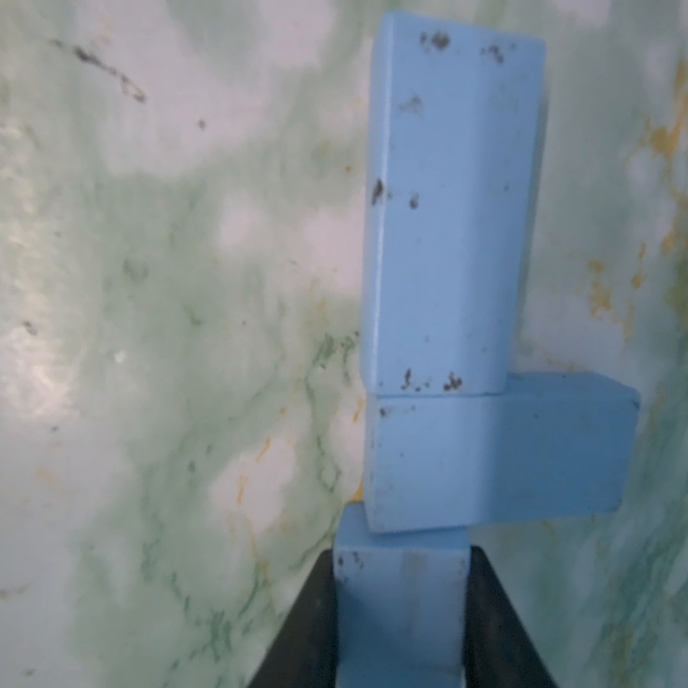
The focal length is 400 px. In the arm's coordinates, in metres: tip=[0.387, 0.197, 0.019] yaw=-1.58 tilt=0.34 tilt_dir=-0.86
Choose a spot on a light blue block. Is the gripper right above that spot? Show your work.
Light blue block: at (400, 612)
Spot straight below the gripper: (387, 572)
Error right in the picture ≈ 0.000 m
Error up in the picture ≈ 0.000 m
Picture right, in the arm's axes = (cos(yaw), sin(yaw)) = (cos(-1.58), sin(-1.58)) = (-0.009, -1.000)
Picture up, in the arm's axes = (-sin(yaw), cos(yaw)) = (1.000, -0.009)
Move = error right · picture right + error up · picture up = 0.000 · (-0.009, -1.000) + 0.000 · (1.000, -0.009) = (0.000, 0.000) m
Goal = tip + move = (0.387, 0.197) + (0.000, 0.000) = (0.387, 0.197) m
Length of the move = √(0.000² + 0.000²) = 0.000 m
Lined up (within 0.02 m)? 0.000 < 0.02, so yes
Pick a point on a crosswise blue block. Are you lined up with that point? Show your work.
Crosswise blue block: at (503, 453)
Spot straight below the gripper: (387, 572)
Error right in the picture ≈ 0.023 m
Error up in the picture ≈ 0.031 m
Picture right, in the arm's axes = (cos(yaw), sin(yaw)) = (cos(-1.58), sin(-1.58)) = (-0.009, -1.000)
Picture up, in the arm's axes = (-sin(yaw), cos(yaw)) = (1.000, -0.009)
Move = error right · picture right + error up · picture up = 0.023 · (-0.009, -1.000) + 0.031 · (1.000, -0.009) = (0.031, -0.023) m
Goal = tip + move = (0.387, 0.197) + (0.031, -0.023) = (0.418, 0.174) m
Length of the move = √(0.031² + (-0.023)²) = 0.039 m
Lined up (within 0.02 m)? 0.039 ≥ 0.02, so no
